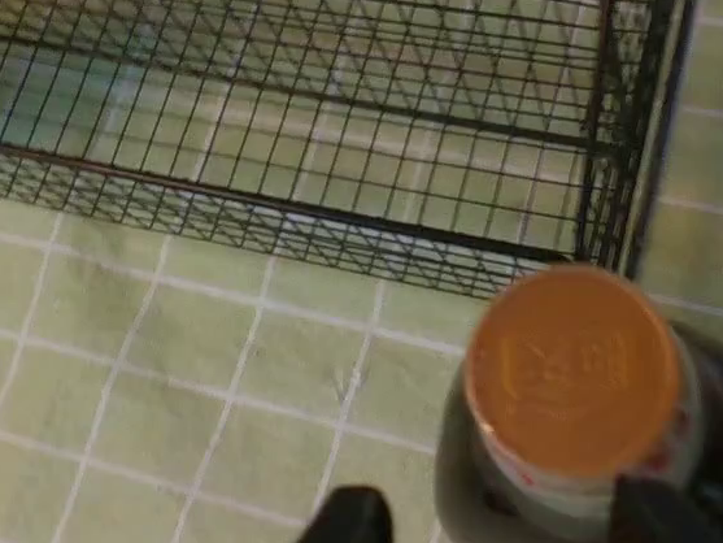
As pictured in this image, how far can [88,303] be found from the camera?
0.517m

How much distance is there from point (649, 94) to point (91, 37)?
26.4cm

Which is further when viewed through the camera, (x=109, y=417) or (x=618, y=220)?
(x=109, y=417)

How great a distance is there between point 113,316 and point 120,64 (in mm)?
118

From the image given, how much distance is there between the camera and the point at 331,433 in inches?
18.07

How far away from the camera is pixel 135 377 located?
1.635 feet

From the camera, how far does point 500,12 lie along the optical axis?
487 mm

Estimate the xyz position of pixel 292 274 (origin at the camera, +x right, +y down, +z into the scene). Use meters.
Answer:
(-0.028, 0.001, 0.483)

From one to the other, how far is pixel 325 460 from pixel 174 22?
0.706 feet

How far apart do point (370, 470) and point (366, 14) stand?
0.195 meters

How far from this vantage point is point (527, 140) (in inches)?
18.50

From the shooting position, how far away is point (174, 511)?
475mm

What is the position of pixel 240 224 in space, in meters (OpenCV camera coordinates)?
(-0.050, -0.020, 0.492)

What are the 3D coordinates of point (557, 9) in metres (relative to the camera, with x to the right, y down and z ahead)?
(0.081, -0.108, 0.480)

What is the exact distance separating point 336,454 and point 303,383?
32mm

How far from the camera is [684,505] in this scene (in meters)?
0.106

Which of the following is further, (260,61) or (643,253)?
(260,61)

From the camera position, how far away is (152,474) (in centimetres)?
48.4

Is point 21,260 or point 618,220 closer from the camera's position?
point 618,220

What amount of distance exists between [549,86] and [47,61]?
240 mm

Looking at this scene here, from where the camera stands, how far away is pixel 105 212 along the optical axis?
52.4cm
